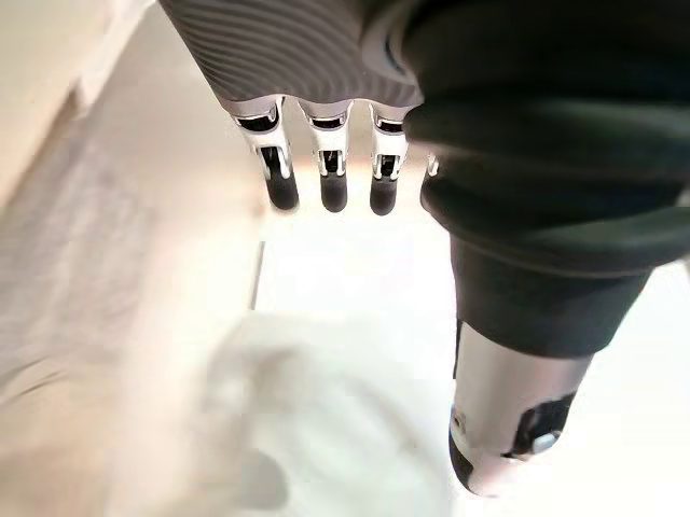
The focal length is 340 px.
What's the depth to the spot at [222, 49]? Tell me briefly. About 7 centimetres.
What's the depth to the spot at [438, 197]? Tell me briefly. About 6 centimetres.
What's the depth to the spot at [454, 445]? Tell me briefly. About 8 centimetres.
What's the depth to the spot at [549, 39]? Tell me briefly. About 4 centimetres.
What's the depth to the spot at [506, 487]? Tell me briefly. About 8 centimetres.
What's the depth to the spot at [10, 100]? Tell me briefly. About 35 centimetres.
